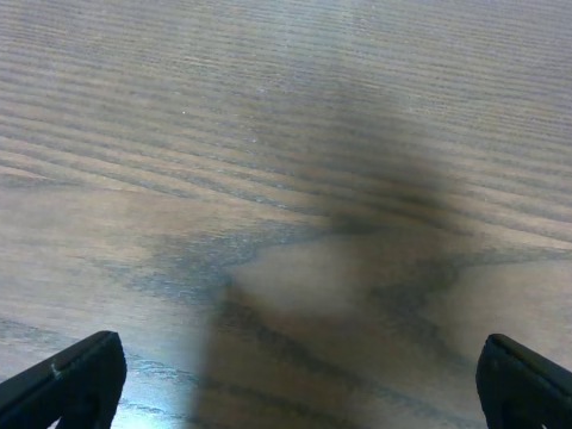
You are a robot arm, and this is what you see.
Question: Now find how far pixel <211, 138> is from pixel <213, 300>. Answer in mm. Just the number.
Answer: 79

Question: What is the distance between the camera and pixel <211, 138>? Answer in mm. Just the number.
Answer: 193

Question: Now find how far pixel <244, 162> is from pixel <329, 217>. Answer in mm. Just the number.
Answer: 49

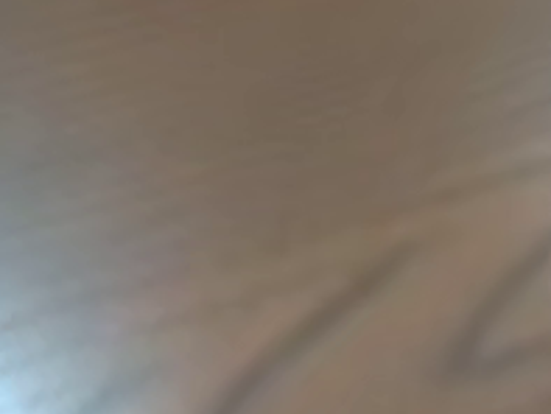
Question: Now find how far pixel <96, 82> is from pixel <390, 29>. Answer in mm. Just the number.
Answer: 84

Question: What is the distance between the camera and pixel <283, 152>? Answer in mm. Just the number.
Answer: 246

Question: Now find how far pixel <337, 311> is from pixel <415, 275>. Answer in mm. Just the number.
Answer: 28

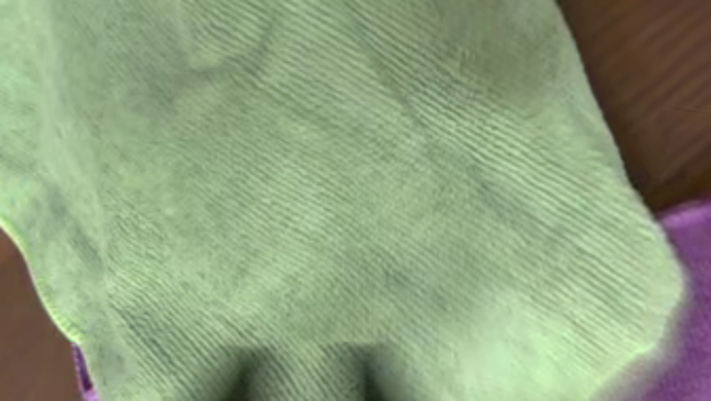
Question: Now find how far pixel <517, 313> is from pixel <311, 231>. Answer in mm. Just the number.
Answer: 60

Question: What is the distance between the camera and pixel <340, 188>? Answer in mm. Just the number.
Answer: 193

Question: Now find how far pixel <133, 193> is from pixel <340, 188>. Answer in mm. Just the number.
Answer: 65

